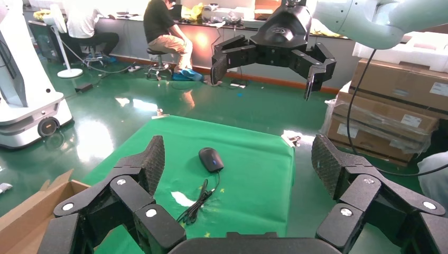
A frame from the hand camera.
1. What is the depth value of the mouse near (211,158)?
72.6 centimeters
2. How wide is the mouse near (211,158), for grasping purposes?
6.2 centimeters
